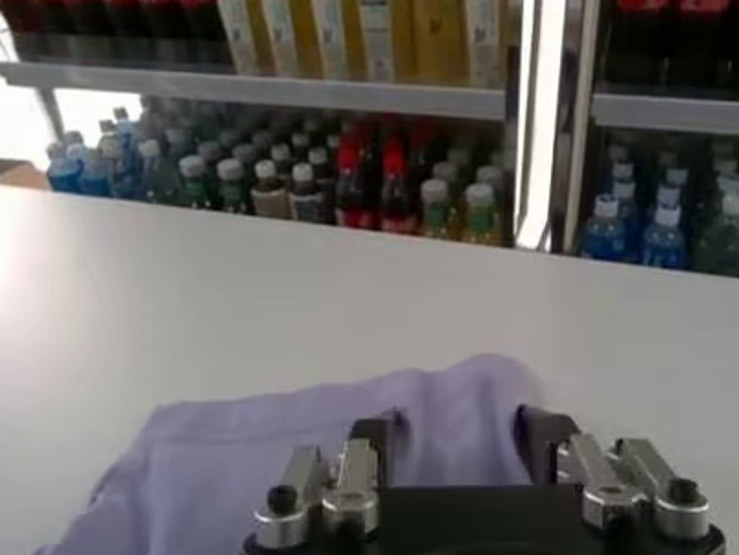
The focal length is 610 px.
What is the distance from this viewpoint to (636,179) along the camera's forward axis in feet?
2.856

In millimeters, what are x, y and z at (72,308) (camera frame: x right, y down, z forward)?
(-223, 25, 490)

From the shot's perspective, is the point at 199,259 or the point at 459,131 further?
the point at 459,131

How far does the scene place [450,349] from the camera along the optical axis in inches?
15.55

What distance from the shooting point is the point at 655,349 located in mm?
369

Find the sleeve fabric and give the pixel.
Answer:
[450, 406]

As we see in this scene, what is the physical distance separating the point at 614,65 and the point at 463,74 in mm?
200

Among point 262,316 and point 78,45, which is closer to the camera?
point 262,316

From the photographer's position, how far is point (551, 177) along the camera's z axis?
750mm

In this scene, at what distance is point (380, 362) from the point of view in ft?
1.295

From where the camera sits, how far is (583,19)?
26.32 inches

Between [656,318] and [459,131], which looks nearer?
[656,318]

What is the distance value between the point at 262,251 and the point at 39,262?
193mm

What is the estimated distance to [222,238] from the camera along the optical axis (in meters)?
0.549

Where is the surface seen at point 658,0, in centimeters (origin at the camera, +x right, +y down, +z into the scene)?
(33.8, -32.3, 67.4)

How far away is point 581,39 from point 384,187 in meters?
0.351

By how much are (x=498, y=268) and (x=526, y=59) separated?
0.321 meters

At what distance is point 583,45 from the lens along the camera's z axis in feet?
2.235
